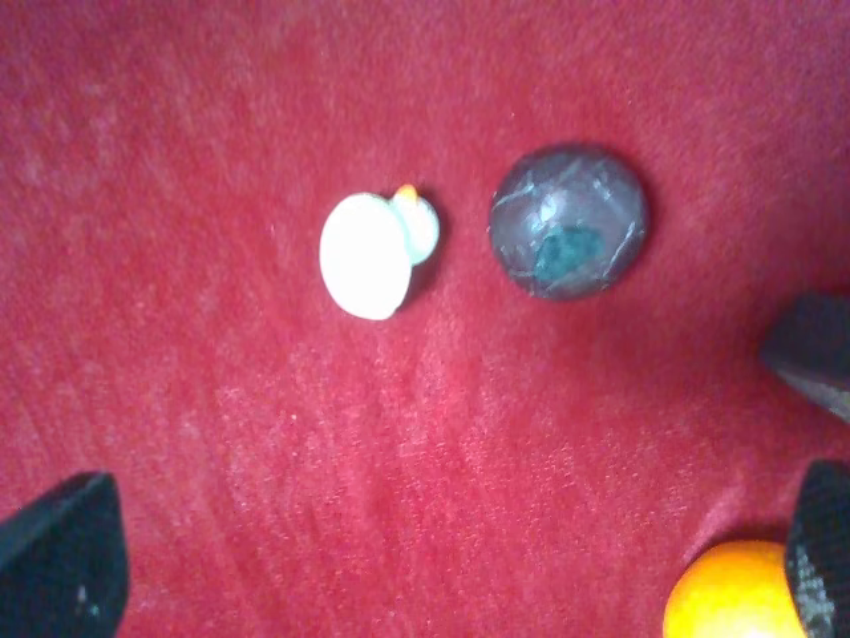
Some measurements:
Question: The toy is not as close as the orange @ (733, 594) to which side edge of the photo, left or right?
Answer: right

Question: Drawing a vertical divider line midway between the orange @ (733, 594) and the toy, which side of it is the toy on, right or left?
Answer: left

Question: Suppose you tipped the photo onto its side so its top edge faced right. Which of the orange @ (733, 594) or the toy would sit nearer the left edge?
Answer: the orange

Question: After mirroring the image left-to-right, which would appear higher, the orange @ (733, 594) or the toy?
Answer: the toy

